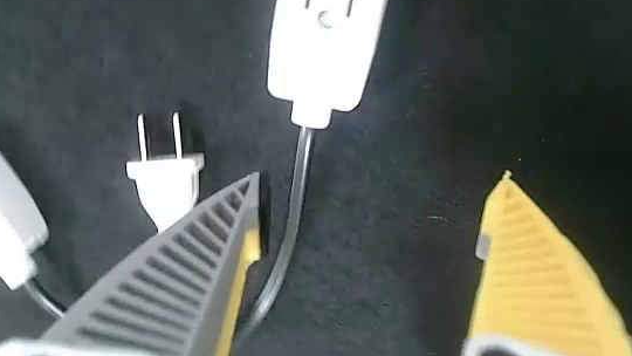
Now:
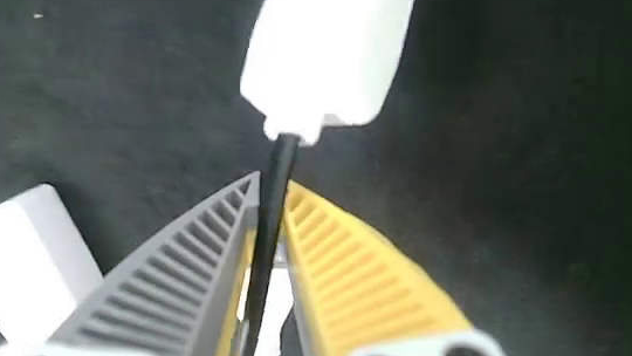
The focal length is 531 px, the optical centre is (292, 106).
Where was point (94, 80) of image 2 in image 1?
[4, 24]
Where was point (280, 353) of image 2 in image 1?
hidden
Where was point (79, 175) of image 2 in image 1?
[4, 110]
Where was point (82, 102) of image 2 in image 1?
out of view
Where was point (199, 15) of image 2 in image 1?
out of view
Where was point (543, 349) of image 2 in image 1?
[412, 202]
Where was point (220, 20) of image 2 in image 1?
out of view
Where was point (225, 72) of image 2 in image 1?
out of view
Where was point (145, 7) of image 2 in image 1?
out of view
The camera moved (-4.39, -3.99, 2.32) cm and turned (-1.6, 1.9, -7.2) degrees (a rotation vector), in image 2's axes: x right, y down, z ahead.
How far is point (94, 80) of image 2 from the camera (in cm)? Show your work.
Match in image 1: (4, 24)
Lens distortion: small
Corrected for the turn = (4, 24) rotated by (1.6, -1.9, 7.2) degrees = (-7, -30)
Shift in y = -30 - 80 = -110 px
Pixels from centre = -30 - 106 = -136 px
Depth = (focal length · move down - pixels from centre · move ahead) / shift = (531 · (-3.99) - (-136) · 2.32) / (-110) = (-2118.69 - (-315.52)) / (-110) = -1803.17 / (-110) = 16.4 cm
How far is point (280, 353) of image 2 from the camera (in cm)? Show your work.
Match in image 1: hidden, so can't triangulate
Estimated depth ≈ 17.2 cm
